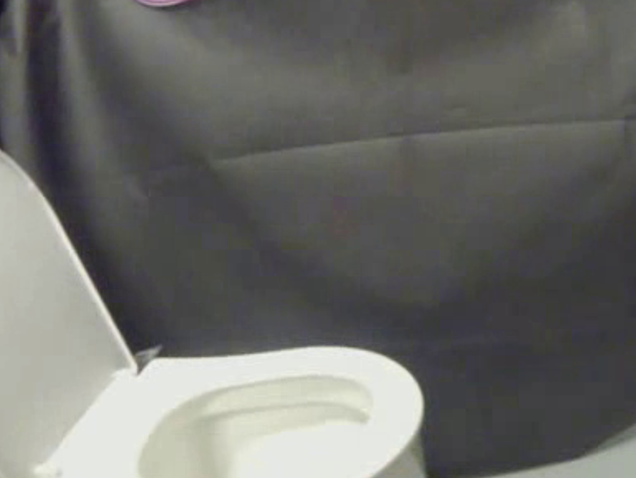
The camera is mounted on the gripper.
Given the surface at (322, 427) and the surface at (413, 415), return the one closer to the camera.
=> The surface at (413, 415).
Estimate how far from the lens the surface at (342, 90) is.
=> 76.6 cm.
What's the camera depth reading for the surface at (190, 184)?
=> 84.4 cm.
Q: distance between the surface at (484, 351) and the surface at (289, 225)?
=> 38.9 cm.
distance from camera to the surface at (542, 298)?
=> 78.2 cm.
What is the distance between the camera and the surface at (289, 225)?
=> 82.3 cm.
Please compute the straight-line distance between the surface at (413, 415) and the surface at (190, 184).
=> 53.2 cm.
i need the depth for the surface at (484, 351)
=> 82.0 cm.
